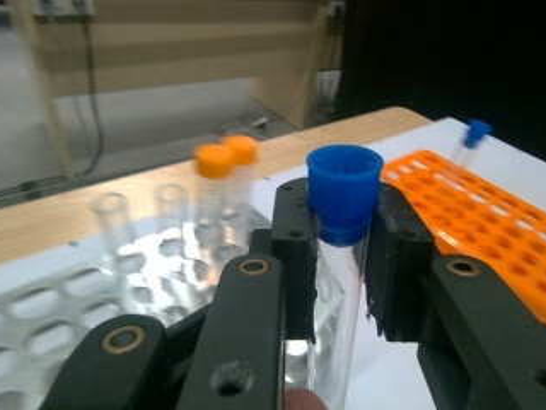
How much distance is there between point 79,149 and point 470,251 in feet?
5.497

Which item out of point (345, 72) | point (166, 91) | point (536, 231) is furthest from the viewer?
point (166, 91)

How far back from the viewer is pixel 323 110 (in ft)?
6.613

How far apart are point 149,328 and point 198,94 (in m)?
2.452

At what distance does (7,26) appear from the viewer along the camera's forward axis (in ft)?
10.349

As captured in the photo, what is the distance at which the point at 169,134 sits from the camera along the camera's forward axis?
190.7 centimetres

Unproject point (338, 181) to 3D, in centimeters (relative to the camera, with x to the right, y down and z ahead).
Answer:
(1.5, -0.5, 8.6)

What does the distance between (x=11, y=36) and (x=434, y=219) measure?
143.03 inches

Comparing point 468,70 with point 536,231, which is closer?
point 536,231

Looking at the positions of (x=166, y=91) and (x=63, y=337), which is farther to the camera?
(x=166, y=91)

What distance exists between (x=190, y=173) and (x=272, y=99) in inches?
73.03

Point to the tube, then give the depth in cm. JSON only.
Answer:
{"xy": [342, 257], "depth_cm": 9.4}

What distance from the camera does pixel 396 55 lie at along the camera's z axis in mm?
1403

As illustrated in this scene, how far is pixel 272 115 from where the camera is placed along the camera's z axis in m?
2.181

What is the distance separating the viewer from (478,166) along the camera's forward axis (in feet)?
1.618

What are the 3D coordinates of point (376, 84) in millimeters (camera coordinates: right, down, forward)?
(421, -488, 1477)

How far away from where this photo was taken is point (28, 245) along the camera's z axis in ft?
1.111

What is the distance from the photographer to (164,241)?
32.1 centimetres
